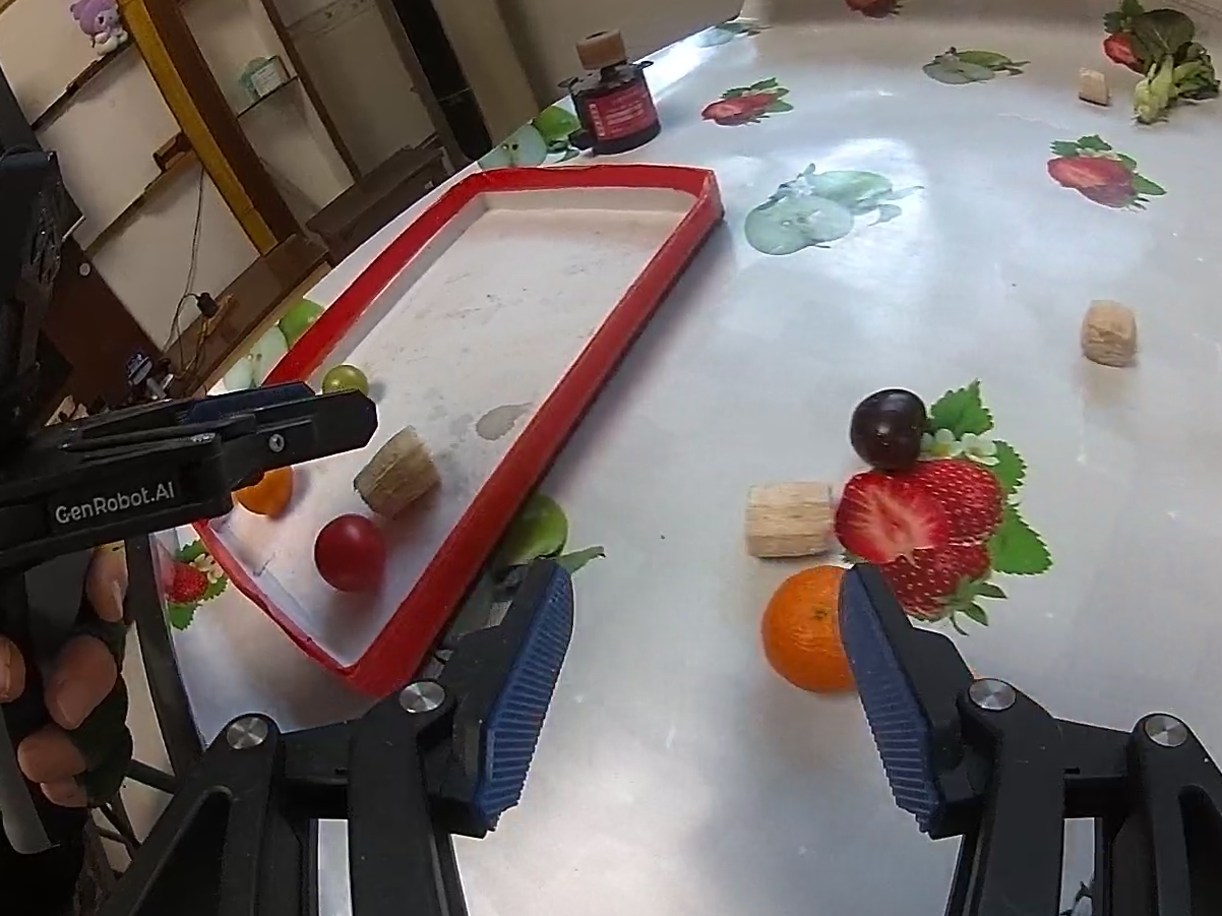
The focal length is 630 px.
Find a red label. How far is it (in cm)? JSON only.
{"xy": [625, 111], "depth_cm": 41.5}
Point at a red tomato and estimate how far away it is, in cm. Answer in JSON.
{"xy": [349, 551], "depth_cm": 21.4}
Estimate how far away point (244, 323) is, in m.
1.442
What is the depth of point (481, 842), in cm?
15.7
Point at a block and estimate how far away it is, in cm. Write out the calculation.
Pixel: (789, 520)
Edge pixels: (745, 520), (832, 520)
Span in the image = 832 - 745 = 87 px
True span ~ 2.7 cm
Distance = focal length * true span / span in the image = 630 * 2.7 / 87 = 19.6 cm
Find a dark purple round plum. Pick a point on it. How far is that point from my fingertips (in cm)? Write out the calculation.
Where the fingertips would meet: pixel (706, 587), depth ~ 12.9 cm
Dark purple round plum: pixel (886, 427), depth ~ 20.2 cm
Forward = object depth - fingertip depth = 20.2 - 12.9 = 7.3 cm
Right of the fingertips ~ 6.0 cm
Down from the fingertips ~ -3.2 cm
Total distance = sqrt(forward**2 + right**2 + down**2) = sqrt(7.3**2 + 6.0**2 + (-3.2)**2) = 10.0 cm
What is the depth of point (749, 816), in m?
0.151
